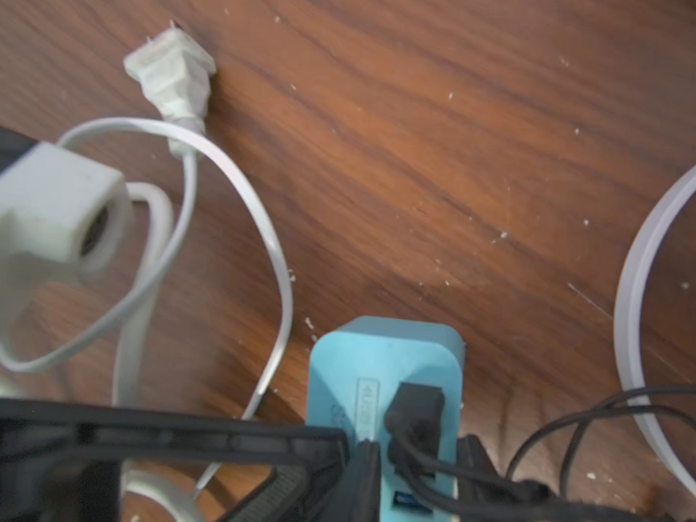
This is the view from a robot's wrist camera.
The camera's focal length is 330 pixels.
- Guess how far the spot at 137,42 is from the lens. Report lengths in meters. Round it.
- The estimated depth of the spot at 137,42 from the camera is 0.17 m.
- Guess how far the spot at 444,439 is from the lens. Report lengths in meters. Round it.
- The estimated depth of the spot at 444,439 from the camera is 0.09 m.
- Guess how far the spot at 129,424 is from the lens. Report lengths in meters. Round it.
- The estimated depth of the spot at 129,424 from the camera is 0.08 m.
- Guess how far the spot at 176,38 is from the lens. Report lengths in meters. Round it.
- The estimated depth of the spot at 176,38 from the camera is 0.14 m.
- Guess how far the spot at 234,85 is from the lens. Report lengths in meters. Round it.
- The estimated depth of the spot at 234,85 from the camera is 0.16 m.
